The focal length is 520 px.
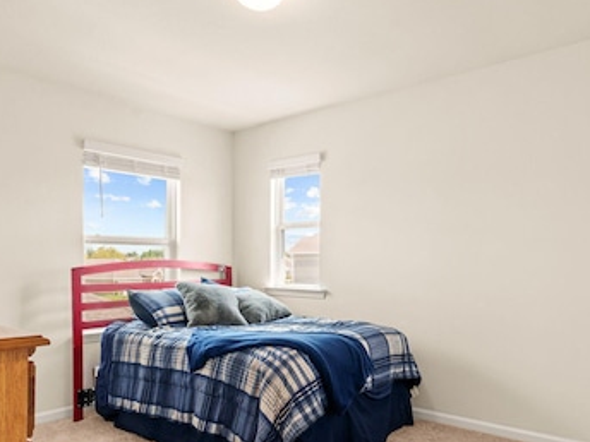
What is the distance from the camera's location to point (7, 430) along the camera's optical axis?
94 cm

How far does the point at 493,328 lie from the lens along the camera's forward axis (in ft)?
10.6

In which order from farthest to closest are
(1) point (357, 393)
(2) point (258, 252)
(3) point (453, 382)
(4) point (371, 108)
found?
(2) point (258, 252) > (4) point (371, 108) > (3) point (453, 382) > (1) point (357, 393)

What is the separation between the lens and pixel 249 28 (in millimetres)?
2904

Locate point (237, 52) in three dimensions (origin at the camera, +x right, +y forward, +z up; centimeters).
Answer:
(-34, 322, 100)

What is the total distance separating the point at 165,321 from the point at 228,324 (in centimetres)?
44

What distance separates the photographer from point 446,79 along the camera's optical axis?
3.59 metres

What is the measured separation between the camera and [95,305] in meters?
3.77

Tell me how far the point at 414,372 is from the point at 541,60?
6.75ft

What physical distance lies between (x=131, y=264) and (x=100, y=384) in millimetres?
930

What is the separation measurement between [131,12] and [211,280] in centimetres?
249

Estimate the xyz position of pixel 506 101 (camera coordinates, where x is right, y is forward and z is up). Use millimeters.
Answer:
(1322, 3297, 734)

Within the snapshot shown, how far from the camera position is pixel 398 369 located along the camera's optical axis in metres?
3.20

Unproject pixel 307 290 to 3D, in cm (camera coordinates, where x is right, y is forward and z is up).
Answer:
(11, 426, -58)

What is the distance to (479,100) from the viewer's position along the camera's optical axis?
3420mm

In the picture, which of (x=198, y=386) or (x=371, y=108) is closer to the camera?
(x=198, y=386)

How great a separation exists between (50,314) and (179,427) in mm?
1336

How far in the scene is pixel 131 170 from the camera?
4.16 metres

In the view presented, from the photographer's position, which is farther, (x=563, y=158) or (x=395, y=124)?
(x=395, y=124)

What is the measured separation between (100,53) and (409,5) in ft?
6.04

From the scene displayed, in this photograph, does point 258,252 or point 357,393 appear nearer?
point 357,393

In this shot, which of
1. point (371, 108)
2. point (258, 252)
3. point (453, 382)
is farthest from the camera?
point (258, 252)

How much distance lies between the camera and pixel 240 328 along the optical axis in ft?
11.5
